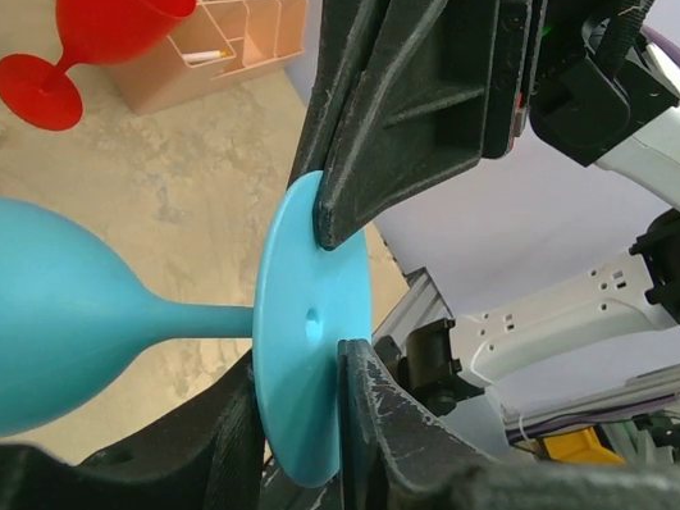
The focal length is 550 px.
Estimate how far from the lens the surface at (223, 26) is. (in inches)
25.7 in.
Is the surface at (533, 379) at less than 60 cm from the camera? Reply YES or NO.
NO.
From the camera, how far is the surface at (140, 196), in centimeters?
52.2 cm.
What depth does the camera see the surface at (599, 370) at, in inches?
32.4 in.
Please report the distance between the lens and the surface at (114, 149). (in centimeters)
52.1 cm.
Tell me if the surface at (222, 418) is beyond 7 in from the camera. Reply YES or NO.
NO.
